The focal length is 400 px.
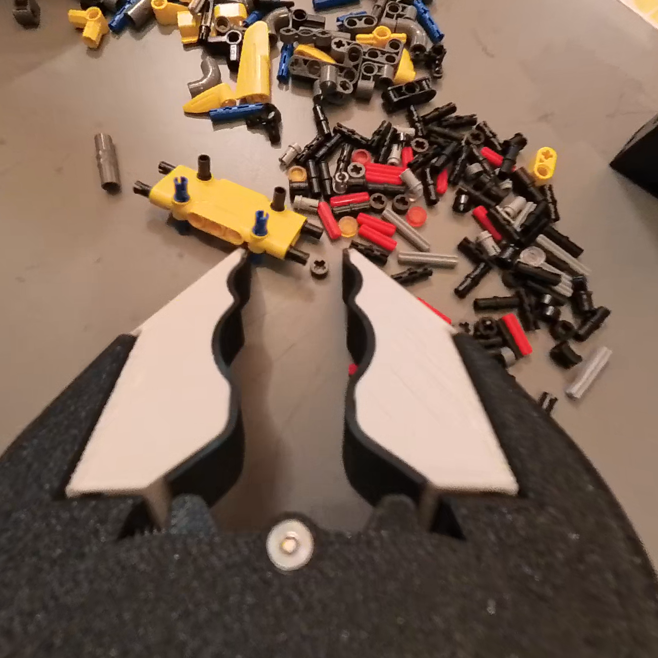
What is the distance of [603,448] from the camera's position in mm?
153

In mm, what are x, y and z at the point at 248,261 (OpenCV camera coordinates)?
(-30, -25, 140)

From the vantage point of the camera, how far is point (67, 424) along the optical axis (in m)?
0.071

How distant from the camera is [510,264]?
15.7cm

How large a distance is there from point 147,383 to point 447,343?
6.6 centimetres

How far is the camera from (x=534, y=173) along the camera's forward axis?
0.166m

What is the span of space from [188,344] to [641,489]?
0.160 meters

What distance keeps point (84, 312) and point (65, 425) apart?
89 mm

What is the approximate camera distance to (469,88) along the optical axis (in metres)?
0.180

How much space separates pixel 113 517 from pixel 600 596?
6.6 centimetres

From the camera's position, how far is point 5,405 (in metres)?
0.136

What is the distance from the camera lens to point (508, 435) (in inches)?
2.99

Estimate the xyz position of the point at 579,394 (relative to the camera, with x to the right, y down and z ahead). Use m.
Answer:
(0.088, 0.022, 0.152)

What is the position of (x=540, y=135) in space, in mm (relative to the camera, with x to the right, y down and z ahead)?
(93, -88, 178)

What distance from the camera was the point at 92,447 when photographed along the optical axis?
0.223 ft

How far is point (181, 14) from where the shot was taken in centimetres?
16.6
